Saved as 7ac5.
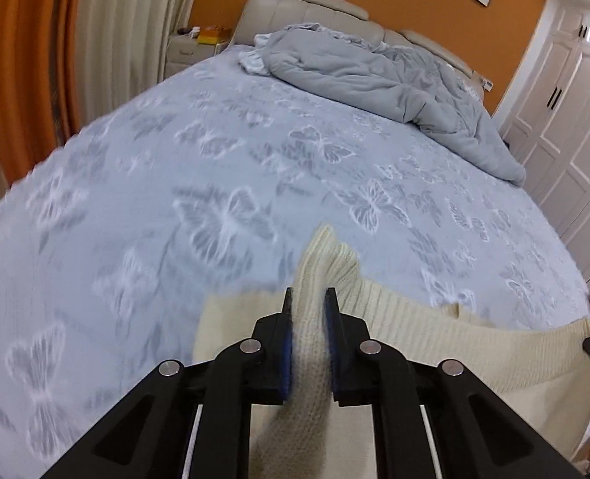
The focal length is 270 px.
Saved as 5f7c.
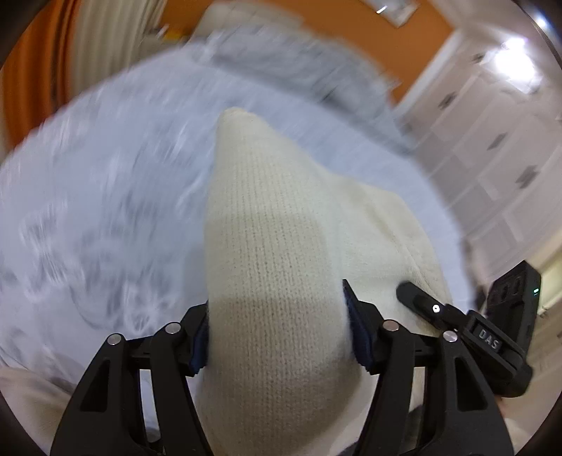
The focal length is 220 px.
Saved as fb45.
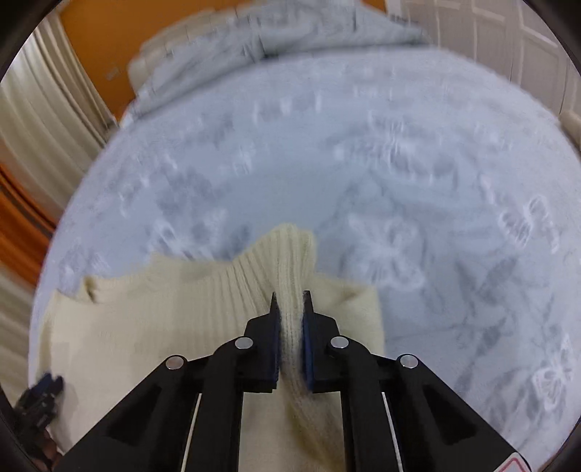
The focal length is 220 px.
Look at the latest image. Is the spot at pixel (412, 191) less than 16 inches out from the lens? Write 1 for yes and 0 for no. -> 1
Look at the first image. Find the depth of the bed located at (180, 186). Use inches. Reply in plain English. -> The camera is 14.1 inches from the bed located at (180, 186).
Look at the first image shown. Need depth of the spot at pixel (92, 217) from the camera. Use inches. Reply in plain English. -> I'd estimate 10.7 inches.
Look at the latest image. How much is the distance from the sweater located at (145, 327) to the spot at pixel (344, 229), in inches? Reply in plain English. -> Around 8.0 inches.
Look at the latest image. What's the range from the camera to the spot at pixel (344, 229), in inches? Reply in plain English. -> Somewhere near 7.3 inches.
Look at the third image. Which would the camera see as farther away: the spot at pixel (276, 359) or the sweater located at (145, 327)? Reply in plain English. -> The sweater located at (145, 327), by depth.
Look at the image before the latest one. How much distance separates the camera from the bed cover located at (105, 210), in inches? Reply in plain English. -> Roughly 8.6 inches from the viewpoint.
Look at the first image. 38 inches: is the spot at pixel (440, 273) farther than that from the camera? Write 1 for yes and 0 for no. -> 0
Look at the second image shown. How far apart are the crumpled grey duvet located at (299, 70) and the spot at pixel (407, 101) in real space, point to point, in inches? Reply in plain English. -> My estimate is 78.3 inches.
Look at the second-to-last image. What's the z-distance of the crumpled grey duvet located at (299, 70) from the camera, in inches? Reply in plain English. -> I'd say 37.8 inches.
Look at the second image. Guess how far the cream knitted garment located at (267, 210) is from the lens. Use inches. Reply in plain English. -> Depth: 4.0 inches.
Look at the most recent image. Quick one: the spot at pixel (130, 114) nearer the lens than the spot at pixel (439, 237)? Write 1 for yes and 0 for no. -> 0
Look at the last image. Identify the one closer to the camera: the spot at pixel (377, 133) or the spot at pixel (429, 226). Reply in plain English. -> Going with the spot at pixel (429, 226).
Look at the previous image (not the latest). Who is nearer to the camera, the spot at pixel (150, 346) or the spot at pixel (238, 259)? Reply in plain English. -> The spot at pixel (150, 346) is nearer the lens.
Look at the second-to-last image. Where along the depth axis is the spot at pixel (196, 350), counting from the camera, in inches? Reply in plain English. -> About 2.7 inches.
